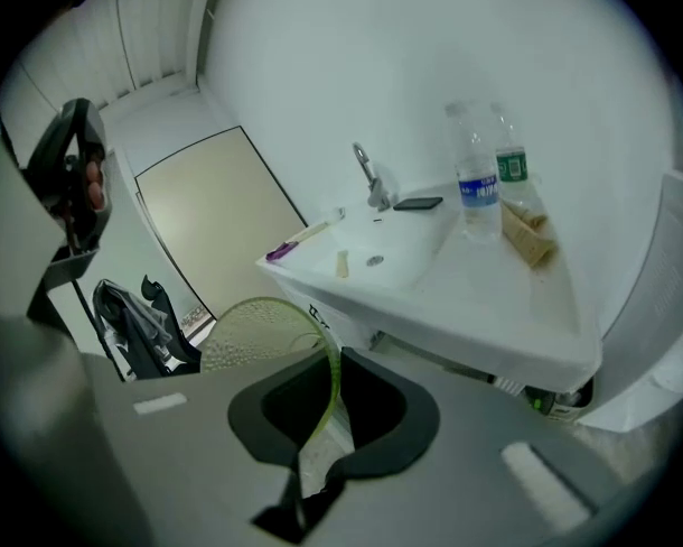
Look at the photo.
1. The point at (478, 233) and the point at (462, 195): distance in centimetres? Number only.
7.3
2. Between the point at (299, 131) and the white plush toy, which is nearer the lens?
can't see any white plush toy
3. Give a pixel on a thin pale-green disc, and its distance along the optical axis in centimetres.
(258, 330), 12.8 centimetres
